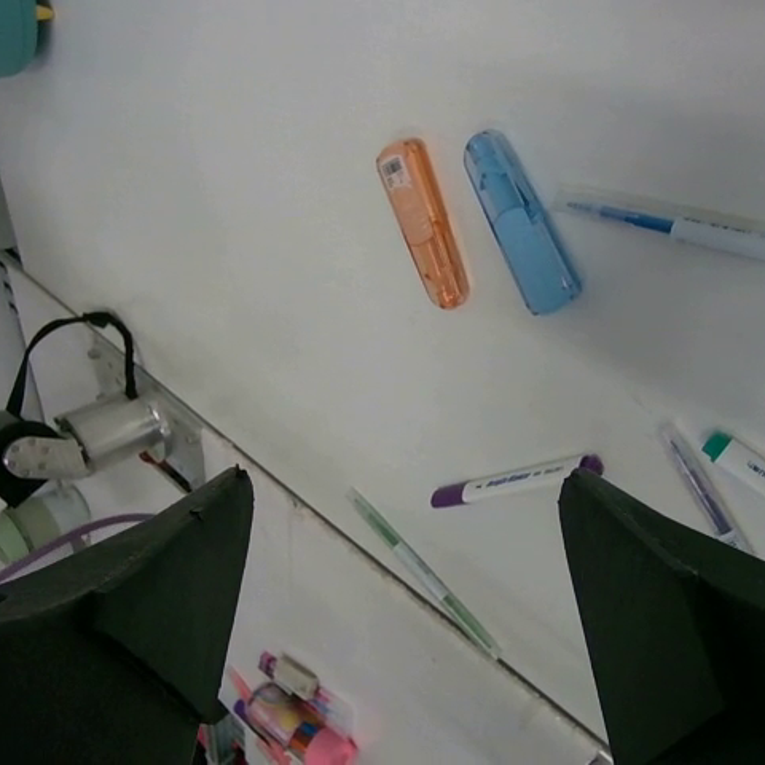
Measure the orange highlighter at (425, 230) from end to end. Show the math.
Real size ~ 8.5 cm
Edges: (396, 142), (451, 308)
Size in pixels = sqrt((451 - 396)**2 + (308 - 142)**2) = 175 px
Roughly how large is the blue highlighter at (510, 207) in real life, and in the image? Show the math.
Real size ~ 8.4 cm
Edges: (476, 136), (560, 307)
Size in pixels = sqrt((560 - 476)**2 + (307 - 136)**2) = 191 px
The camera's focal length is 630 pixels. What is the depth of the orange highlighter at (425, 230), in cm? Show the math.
Distance = focal length * real size / size in pixels = 630 * 8.5 / 175 = 30.6 cm
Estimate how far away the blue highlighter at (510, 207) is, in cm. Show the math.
Distance = focal length * real size / size in pixels = 630 * 8.4 / 191 = 27.7 cm
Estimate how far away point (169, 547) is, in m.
0.10
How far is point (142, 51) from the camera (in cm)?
42.2
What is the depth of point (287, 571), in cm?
57.7
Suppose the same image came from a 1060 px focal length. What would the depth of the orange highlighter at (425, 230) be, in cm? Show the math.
Distance = focal length * real size / size in pixels = 1060 * 8.5 / 175 = 51.5 cm
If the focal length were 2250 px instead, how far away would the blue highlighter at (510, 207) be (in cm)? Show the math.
Distance = focal length * real size / size in pixels = 2250 * 8.4 / 191 = 99.0 cm
